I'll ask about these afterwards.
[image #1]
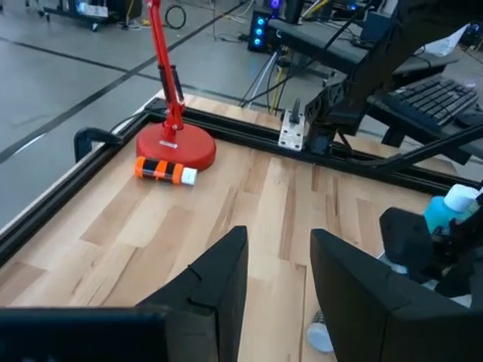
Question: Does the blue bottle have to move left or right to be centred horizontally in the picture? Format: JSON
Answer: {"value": "left"}

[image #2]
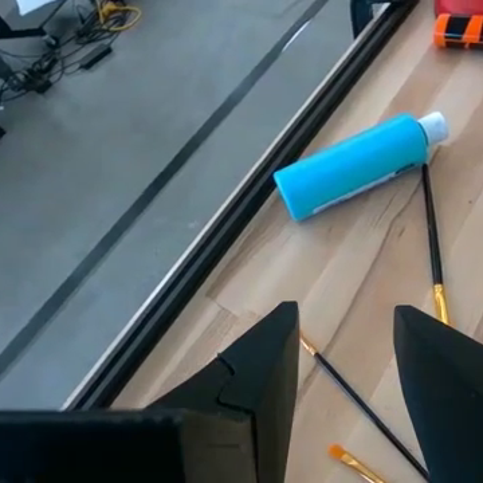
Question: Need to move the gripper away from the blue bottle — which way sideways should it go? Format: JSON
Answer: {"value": "left"}

